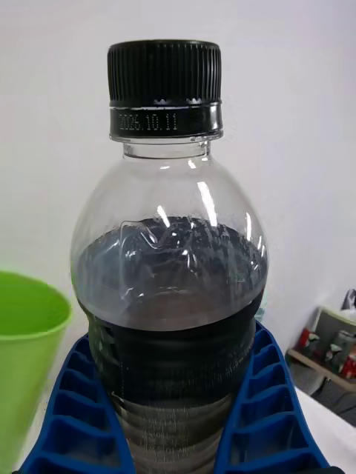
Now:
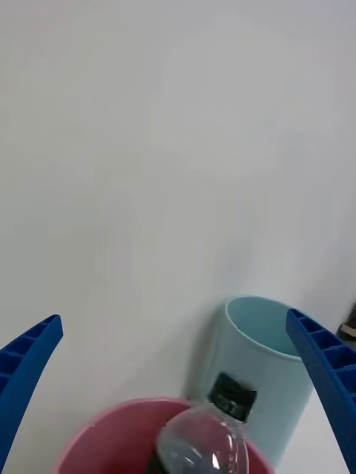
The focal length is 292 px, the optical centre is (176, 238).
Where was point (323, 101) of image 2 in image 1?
[271, 167]
